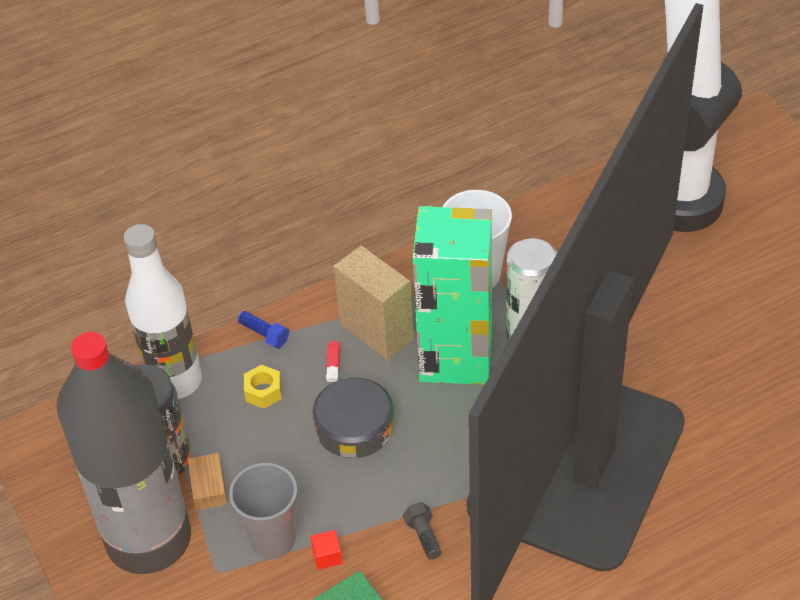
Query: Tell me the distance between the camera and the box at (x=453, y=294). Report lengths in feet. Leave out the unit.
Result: 5.2
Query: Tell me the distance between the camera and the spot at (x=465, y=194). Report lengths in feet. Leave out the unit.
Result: 5.7
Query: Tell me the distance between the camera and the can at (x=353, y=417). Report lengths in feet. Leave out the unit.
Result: 5.3
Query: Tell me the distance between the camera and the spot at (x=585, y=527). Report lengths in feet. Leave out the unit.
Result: 5.1
